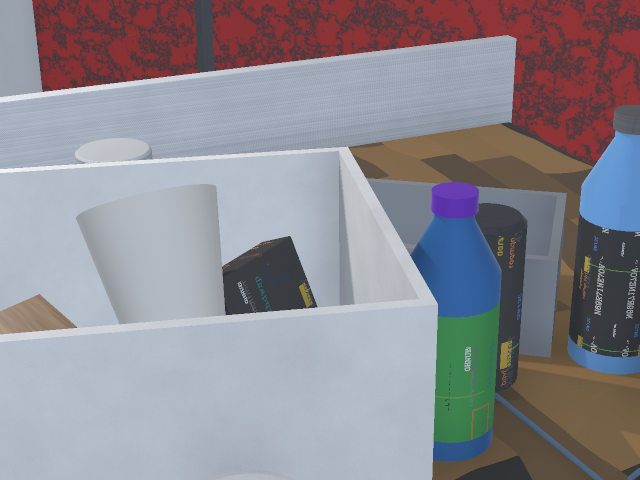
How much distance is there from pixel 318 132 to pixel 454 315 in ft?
2.160

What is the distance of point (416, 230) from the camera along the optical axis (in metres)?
1.024

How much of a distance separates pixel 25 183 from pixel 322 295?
9.30 inches

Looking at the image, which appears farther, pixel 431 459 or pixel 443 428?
pixel 443 428

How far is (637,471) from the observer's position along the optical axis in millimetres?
744

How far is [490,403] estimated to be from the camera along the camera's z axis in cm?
76.2

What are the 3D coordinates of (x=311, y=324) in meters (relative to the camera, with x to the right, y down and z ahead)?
(-0.004, 0.044, 0.594)

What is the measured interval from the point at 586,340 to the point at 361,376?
1.024ft

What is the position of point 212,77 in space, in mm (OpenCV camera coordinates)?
(-120, -181, 1268)

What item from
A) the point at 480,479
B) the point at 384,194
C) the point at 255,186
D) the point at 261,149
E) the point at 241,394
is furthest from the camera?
the point at 261,149

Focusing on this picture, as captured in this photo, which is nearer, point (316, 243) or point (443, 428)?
point (443, 428)

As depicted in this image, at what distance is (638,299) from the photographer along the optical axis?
0.840 m

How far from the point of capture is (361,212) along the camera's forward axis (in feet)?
2.484

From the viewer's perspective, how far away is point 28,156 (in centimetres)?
121.7

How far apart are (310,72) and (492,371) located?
64.1cm

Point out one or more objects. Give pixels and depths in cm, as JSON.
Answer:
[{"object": "cup", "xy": [158, 253], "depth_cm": 66.7}]

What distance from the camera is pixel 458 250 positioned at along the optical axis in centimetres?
71.4

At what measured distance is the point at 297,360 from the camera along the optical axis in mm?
602
